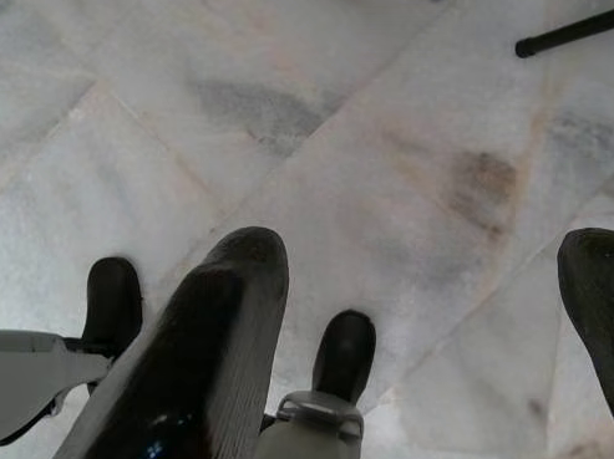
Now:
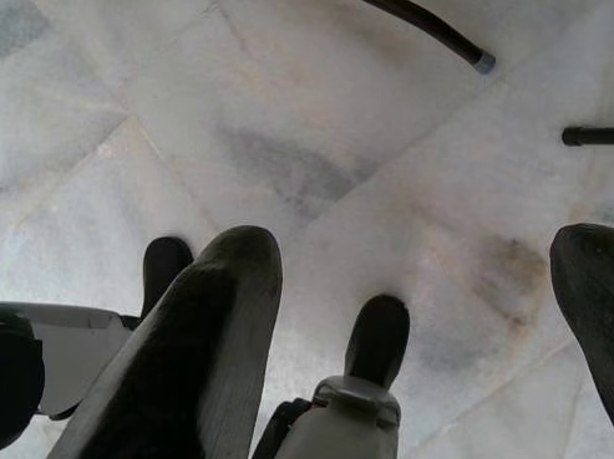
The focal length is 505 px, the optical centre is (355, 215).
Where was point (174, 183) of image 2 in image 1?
[148, 138]
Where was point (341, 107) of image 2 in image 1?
[304, 47]
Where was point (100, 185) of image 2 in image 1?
[74, 149]
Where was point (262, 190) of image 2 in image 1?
[235, 135]
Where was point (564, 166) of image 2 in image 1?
[521, 78]
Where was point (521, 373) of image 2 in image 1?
[505, 280]
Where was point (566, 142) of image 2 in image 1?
[519, 55]
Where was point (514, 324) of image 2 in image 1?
[493, 233]
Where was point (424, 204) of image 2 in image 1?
[393, 129]
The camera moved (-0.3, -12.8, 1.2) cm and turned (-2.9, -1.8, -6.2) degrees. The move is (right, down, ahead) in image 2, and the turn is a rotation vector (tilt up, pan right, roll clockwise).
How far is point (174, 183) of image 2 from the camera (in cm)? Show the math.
Same point in image 1: (148, 138)
Lens distortion: small
Corrected for the turn = (148, 138) rotated by (2.9, 1.8, 6.2) degrees = (175, 92)
Shift in y = 92 - 183 = -91 px
Pixels from centre = 92 - 215 = -123 px
Depth = (focal length × move down - pixels from centre × move ahead) / shift = (505 × (-12.8) - (-123) × 1.2) / (-91) = (-6464 - (-147.6)) / (-91) = -6316.4 / (-91) = 69.4 cm
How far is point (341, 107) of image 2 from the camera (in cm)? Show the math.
Same point in image 1: (304, 47)
Lens distortion: small
Corrected for the turn = (304, 47) rotated by (2.9, 1.8, 6.2) degrees = (339, 15)
Shift in y = 15 - 107 = -92 px
Pixels from centre = 15 - 215 = -200 px
Depth = (focal length × move down - pixels from centre × move ahead) / shift = (505 × (-12.8) - (-200) × 1.2) / (-92) = (-6464 - (-240)) / (-92) = -6224 / (-92) = 67.7 cm
